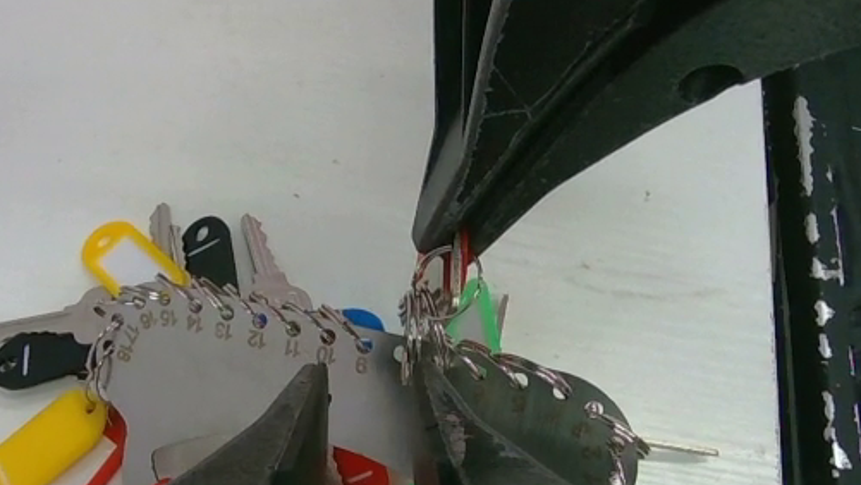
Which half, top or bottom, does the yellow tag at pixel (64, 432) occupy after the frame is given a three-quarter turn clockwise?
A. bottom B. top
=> A
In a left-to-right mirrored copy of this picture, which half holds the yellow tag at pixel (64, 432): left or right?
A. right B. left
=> A
